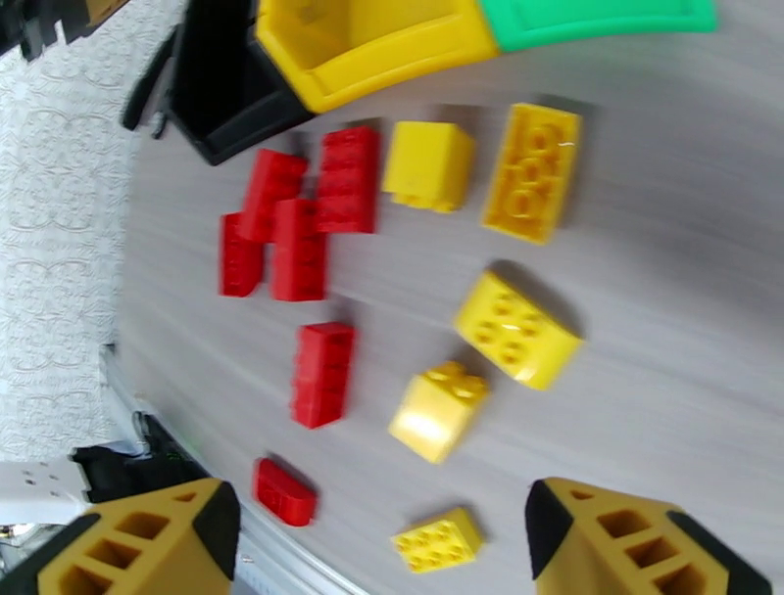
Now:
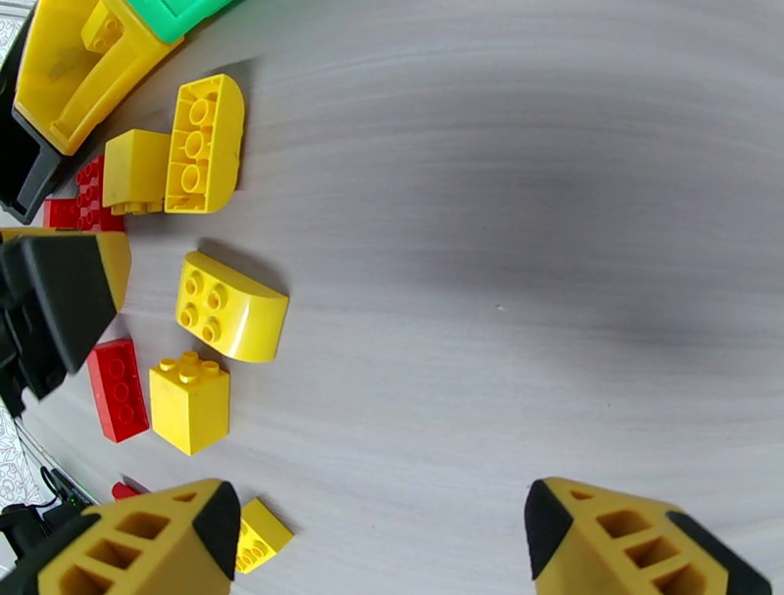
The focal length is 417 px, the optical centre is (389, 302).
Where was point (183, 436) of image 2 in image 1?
[435, 445]
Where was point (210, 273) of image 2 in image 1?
[521, 301]
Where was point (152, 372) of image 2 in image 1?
[419, 378]
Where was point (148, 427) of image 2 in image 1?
[343, 418]
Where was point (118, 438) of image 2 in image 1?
[312, 424]
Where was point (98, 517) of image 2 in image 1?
on the gripper
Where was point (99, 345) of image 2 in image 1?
[316, 326]
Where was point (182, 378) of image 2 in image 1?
[458, 391]
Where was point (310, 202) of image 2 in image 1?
[626, 265]
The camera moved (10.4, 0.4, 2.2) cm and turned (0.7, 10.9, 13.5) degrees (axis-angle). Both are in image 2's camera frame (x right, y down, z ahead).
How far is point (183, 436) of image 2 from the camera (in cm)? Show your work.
Match in image 1: (435, 445)
Lens distortion: too large to triangulate
Estimated depth ~ 17.7 cm
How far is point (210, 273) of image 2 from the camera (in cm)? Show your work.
Match in image 1: (521, 301)
Lens distortion: too large to triangulate
Estimated depth ~ 17.1 cm
